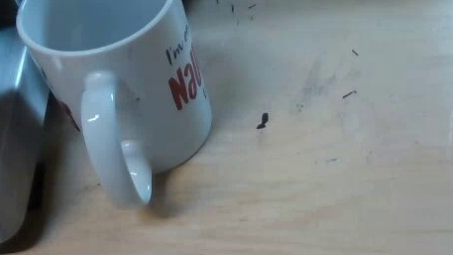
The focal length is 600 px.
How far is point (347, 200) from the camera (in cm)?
33.0
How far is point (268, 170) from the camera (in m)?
0.35
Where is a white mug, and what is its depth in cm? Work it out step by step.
Pixel: (118, 66)
Edge pixels: (65, 105), (190, 35)
Apparent span = sqrt((190 - 65)^2 + (105 - 35)^2) = 143 px
Actual span: about 7.4 cm
Depth = focal length * actual span / apparent span = 600 * 7.4 / 143 = 31.0 cm
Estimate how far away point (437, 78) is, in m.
0.37
